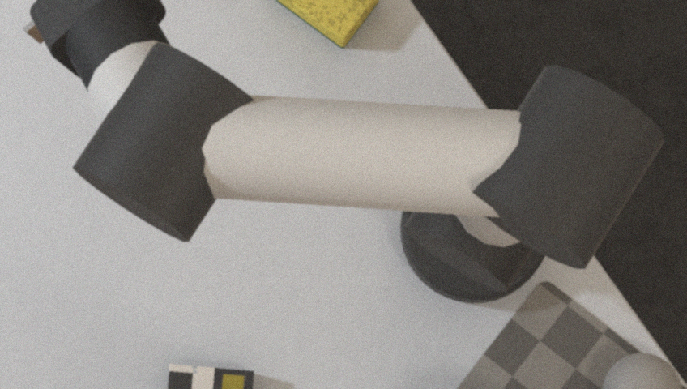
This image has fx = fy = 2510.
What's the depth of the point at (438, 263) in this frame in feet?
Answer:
7.1 ft
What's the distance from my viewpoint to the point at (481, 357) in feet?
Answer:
7.2 ft
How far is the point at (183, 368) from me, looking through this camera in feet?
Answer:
7.1 ft
